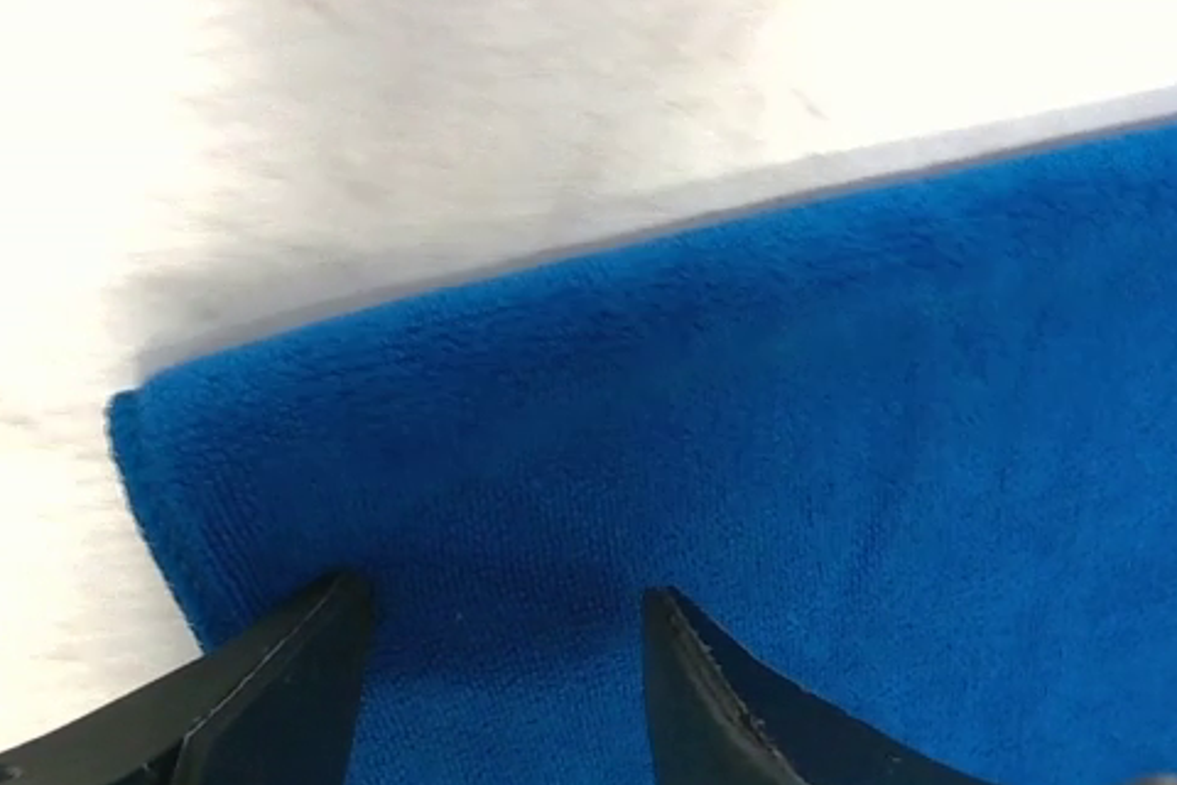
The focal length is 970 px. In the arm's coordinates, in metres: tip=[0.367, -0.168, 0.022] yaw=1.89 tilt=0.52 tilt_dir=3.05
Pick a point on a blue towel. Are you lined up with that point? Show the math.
Blue towel: pixel (964, 435)
Going straight down, the gripper lands at: (494, 590)
Offset right in the image ≈ 0.082 m
Offset up in the image ≈ 0.019 m
Image right, in the arm's axes = (cos(yaw), sin(yaw)) = (cos(1.89), sin(1.89)) = (-0.314, 0.949)
Image up, in the arm's axes = (-sin(yaw), cos(yaw)) = (-0.949, -0.314)
Move = offset right × image right + offset up × image up = 0.082 × (-0.314, 0.949) + 0.019 × (-0.949, -0.314) = (-0.044, 0.072) m
Target = tip + move = (0.367, -0.168) + (-0.044, 0.072) = (0.323, -0.096) m
Length of the move = √((-0.044)² + 0.072²) = 0.084 m
Lined up (within 0.02 m)? 0.084 ≥ 0.02, so no
